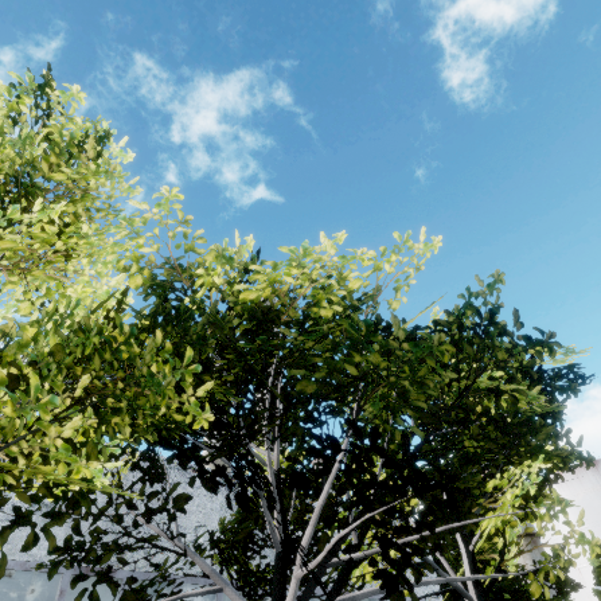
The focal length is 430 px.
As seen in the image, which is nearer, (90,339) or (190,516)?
(90,339)

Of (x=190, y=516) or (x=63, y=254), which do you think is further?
(x=190, y=516)

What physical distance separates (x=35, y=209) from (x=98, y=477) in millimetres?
3143

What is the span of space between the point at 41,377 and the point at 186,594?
3.87 metres

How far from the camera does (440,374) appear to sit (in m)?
7.71

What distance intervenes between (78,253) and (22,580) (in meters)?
17.6

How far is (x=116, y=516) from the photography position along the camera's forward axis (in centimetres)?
602

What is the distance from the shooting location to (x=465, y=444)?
252 inches

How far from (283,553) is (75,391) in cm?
369

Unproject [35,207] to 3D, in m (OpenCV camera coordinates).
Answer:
(-2.58, -0.90, 4.25)

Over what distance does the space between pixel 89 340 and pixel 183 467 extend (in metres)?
2.49

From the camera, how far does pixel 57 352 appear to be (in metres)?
3.91

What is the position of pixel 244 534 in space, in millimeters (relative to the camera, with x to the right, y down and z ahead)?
(-891, 3732, 6913)

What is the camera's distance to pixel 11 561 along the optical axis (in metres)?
8.80

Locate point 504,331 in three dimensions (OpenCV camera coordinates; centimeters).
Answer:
(276, 42, 574)

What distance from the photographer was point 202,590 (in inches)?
233

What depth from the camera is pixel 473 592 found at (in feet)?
29.1

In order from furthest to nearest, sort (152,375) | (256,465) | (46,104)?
(46,104)
(256,465)
(152,375)

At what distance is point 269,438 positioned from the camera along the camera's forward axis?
5396 mm

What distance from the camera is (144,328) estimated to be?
5.25 meters

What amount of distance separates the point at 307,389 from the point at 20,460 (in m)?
3.00

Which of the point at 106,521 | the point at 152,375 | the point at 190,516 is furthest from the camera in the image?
the point at 190,516

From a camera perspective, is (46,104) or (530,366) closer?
(530,366)
